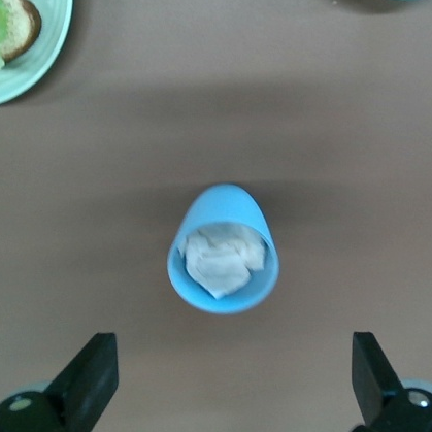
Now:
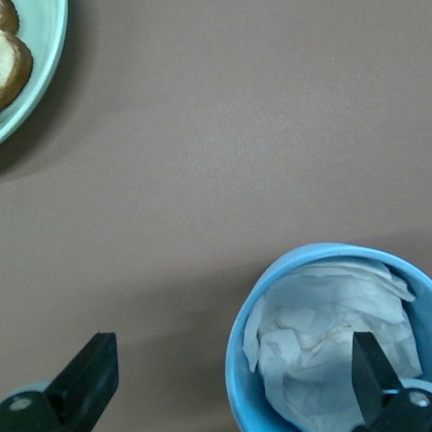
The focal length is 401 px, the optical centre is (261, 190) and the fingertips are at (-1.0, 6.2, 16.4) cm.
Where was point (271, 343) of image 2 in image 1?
[193, 243]
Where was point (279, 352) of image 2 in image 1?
[197, 248]
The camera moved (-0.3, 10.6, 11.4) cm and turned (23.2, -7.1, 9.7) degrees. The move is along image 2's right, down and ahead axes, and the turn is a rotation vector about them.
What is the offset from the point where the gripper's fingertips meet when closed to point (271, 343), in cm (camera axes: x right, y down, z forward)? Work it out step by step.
Same point in image 1: (193, 243)
Lens distortion: small
Corrected for the turn = (193, 243) rotated by (-23.2, 7.1, -9.7) degrees = (264, 434)
Parallax in y = 434 - 343 = 91 px
Pixels from centre = 434 - 190 = 244 px
Depth = (focal length * move down - pixels from centre * move ahead) / parallax = (401 * 10.6 - 244 * 11.4) / 91 = (4250.6 - 2781.6) / 91 = 1469 / 91 = 16.1 cm
Right of the camera = (x - centre x) * depth / focal length = (271 - 261) * 16.1 / 401 = 0.4 cm
Down from the camera = (y - centre y) * depth / focal length = (343 - 190) * 16.1 / 401 = 6.1 cm
Offset = (right, down, depth) - fingertips = (0.4, 6.1, 16.1) - (-1.0, 6.2, 16.4) = (1.4, -0.1, -0.3) cm
Between the fingers? yes
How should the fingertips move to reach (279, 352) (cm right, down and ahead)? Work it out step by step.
Same point in image 1: (197, 248)
Lens distortion: small
Corrected for the turn = (197, 248) rotated by (-23.2, 7.1, -9.7) degrees = (269, 440)
Parallax in y = 440 - 352 = 88 px
Pixels from centre = 440 - 190 = 250 px
Depth = (focal length * move down - pixels from centre * move ahead) / parallax = (401 * 10.6 - 250 * 11.4) / 88 = (4250.6 - 2850) / 88 = 1400.6 / 88 = 15.9 cm
Right of the camera = (x - centre x) * depth / focal length = (279 - 261) * 15.9 / 401 = 0.7 cm
Down from the camera = (y - centre y) * depth / focal length = (352 - 190) * 15.9 / 401 = 6.4 cm
Offset = (right, down, depth) - fingertips = (0.7, 6.4, 15.9) - (-1.0, 6.2, 16.4) = (1.7, 0.2, -0.5) cm
Between the fingers? yes
